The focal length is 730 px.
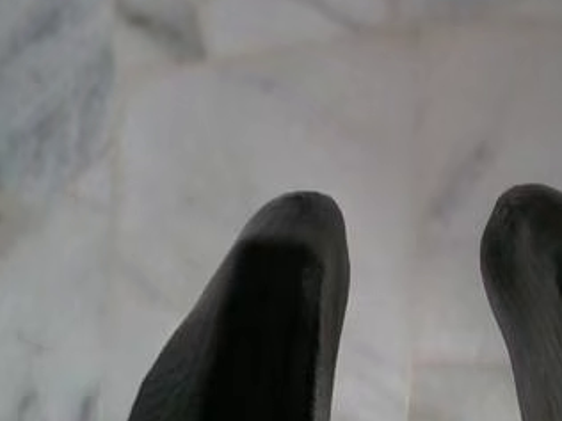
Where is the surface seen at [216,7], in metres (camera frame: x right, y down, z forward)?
(-0.070, -0.220, 0.787)

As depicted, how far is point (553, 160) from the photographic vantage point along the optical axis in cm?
65.0

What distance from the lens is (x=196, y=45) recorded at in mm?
792

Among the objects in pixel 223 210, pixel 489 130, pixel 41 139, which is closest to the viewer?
pixel 489 130

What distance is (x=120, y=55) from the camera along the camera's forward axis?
82.8cm

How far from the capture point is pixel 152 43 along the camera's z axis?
814 mm

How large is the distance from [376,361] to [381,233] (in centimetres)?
12.4

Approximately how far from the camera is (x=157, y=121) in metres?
0.807

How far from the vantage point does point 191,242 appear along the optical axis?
0.791m

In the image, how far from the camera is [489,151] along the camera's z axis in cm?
66.9

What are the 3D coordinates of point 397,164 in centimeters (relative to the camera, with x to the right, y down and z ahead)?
(11.4, -4.5, 69.9)

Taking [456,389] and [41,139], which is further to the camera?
[41,139]

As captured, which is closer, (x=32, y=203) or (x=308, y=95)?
(x=308, y=95)

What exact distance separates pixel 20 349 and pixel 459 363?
0.508 m

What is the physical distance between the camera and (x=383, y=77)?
70.6cm

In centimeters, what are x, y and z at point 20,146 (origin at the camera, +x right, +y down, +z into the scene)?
(-30.0, -7.6, 87.6)

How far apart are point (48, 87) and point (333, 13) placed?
13.78 inches

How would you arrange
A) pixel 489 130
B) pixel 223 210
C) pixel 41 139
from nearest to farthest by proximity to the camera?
pixel 489 130
pixel 223 210
pixel 41 139

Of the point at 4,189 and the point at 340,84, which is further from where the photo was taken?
the point at 4,189

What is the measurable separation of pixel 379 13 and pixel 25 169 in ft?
1.473

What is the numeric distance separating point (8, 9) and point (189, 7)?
236 mm

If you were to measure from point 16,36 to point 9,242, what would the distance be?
0.792 feet

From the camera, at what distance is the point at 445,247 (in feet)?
2.240
